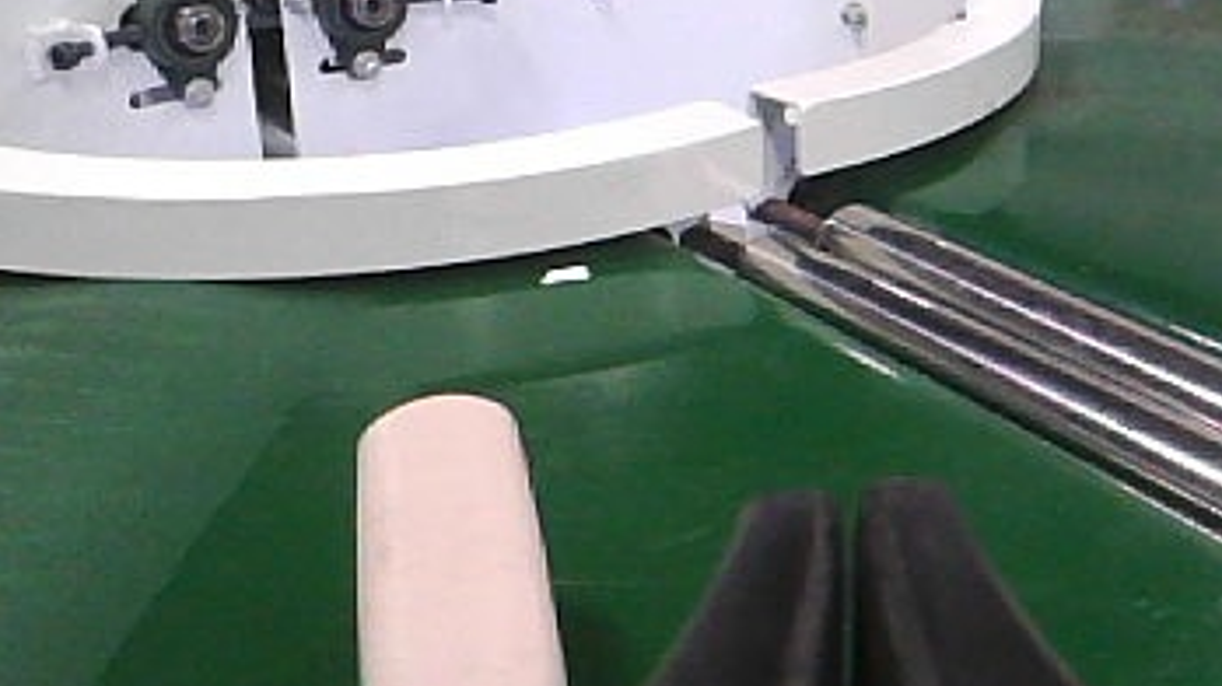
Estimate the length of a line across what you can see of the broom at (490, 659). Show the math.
Physical size ≈ 4.0 cm
Endpoints: (357, 672), (563, 653)
Size in pixels = sqrt((563 - 357)^2 + (672 - 653)^2) = 207 px
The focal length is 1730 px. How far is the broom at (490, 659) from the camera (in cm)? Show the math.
Depth = focal length * physical size / size in pixels = 1730 * 4.0 / 207 = 33.4 cm
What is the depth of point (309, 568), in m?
0.458
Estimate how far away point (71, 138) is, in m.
1.005
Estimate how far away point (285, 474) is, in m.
0.503
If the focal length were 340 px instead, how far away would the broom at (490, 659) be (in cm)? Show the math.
Depth = focal length * physical size / size in pixels = 340 * 4.0 / 207 = 6.6 cm
